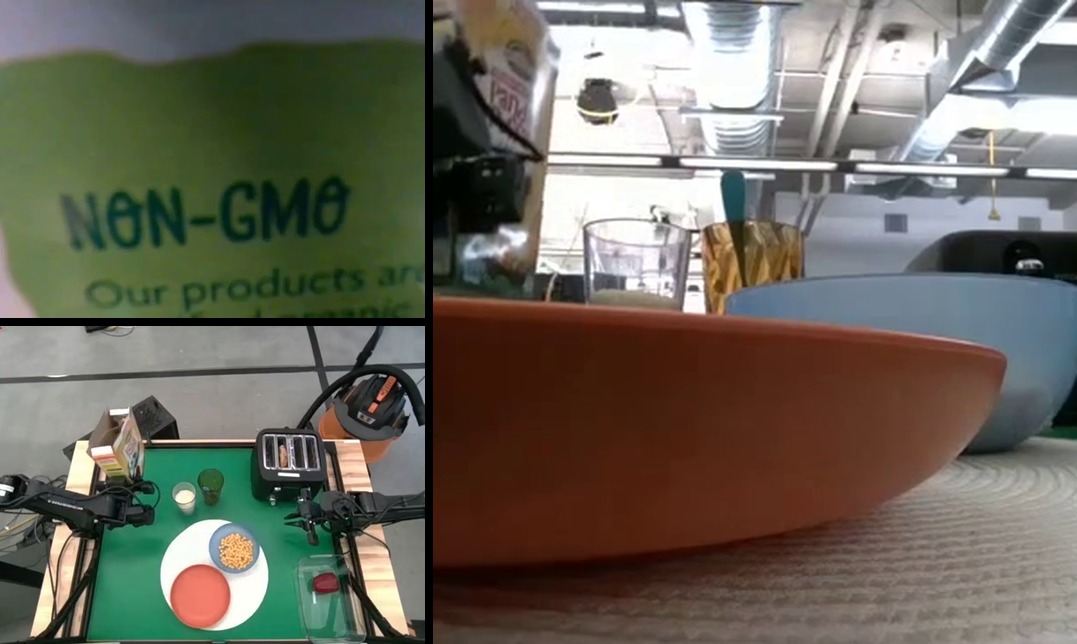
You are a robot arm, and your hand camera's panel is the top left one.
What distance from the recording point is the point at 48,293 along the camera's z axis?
0.037 meters

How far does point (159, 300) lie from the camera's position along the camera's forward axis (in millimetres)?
54

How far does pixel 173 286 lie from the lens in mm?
53

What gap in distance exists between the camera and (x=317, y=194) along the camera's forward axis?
4.7 centimetres

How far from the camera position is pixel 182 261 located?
0.051 meters

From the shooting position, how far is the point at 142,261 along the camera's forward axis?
5.2cm

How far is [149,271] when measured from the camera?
5.2 centimetres
